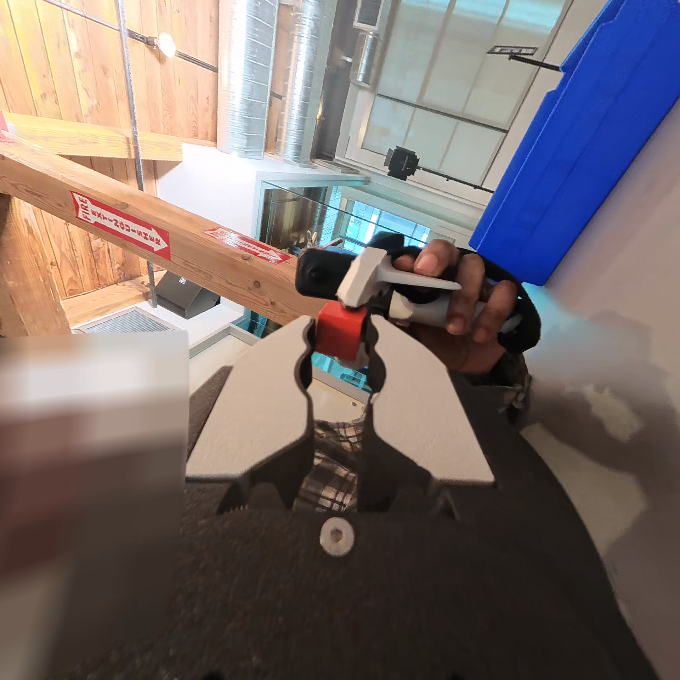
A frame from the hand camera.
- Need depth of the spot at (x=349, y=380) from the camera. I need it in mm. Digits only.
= 4168
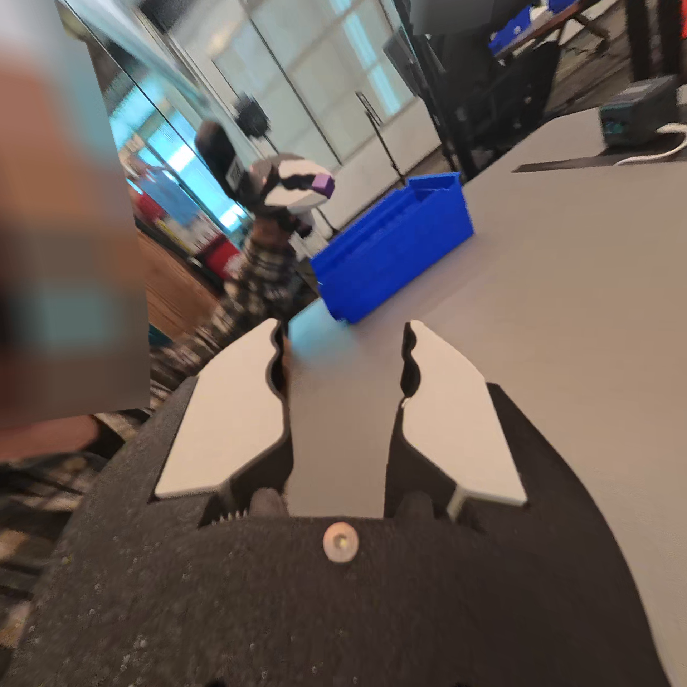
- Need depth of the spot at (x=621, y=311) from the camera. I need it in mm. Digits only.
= 246
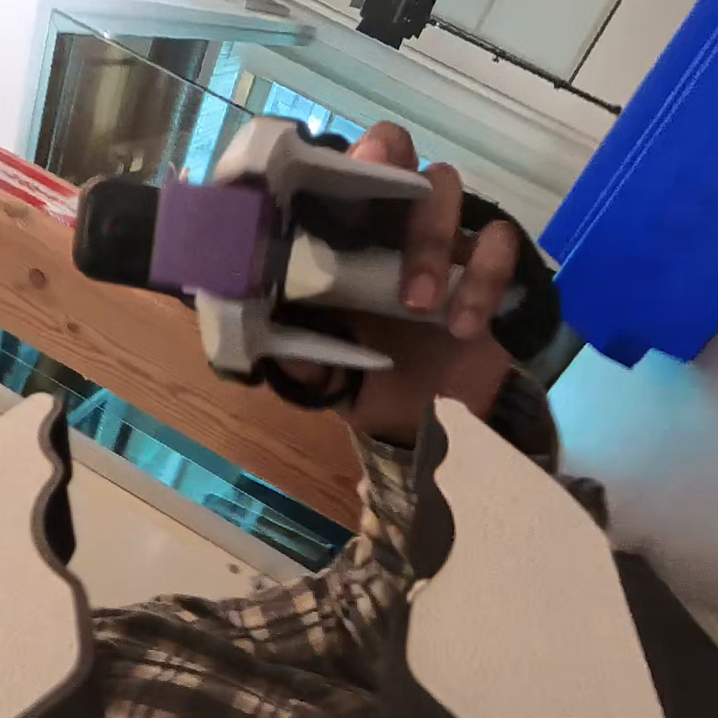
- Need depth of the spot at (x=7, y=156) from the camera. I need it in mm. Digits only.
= 967
